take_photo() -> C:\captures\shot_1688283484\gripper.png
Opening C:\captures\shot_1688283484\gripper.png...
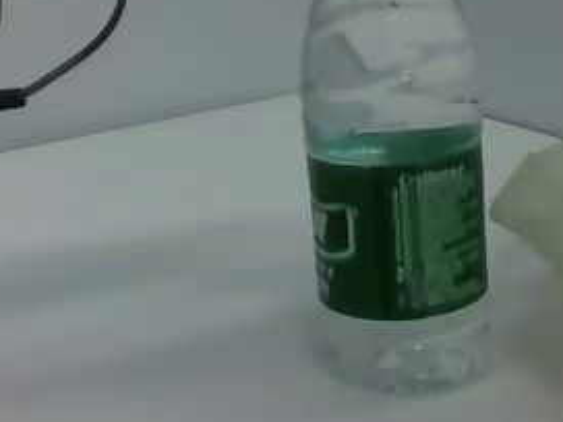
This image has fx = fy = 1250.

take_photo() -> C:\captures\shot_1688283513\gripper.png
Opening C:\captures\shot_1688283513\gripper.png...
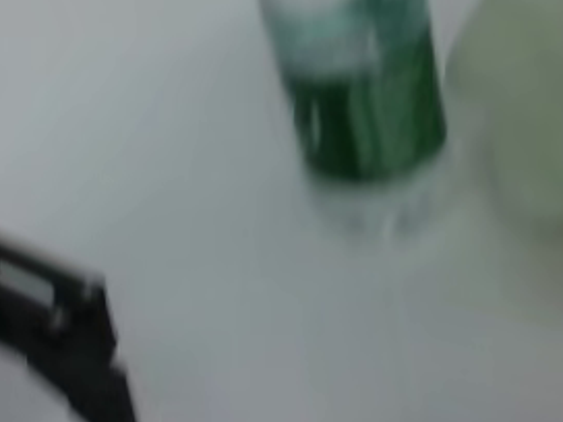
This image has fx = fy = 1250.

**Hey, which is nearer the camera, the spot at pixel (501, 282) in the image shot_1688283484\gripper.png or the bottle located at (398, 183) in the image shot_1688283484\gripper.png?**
bottle located at (398, 183) in the image shot_1688283484\gripper.png

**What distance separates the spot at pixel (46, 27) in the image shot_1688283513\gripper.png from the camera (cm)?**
66.8

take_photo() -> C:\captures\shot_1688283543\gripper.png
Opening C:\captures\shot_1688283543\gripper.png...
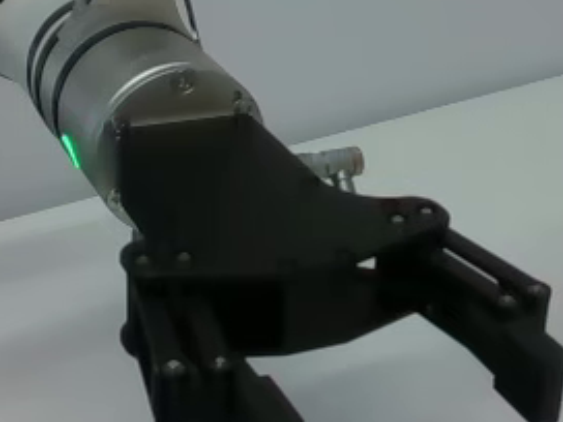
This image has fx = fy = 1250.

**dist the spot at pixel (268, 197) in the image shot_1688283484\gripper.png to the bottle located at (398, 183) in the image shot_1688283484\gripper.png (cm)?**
27.2

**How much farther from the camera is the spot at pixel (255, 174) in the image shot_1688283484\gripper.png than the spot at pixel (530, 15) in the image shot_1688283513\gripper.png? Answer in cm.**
20.7

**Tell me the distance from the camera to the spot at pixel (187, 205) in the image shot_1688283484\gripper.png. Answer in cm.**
66.7

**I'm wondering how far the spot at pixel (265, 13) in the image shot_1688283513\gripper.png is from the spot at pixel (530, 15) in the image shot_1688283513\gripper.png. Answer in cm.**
12.6

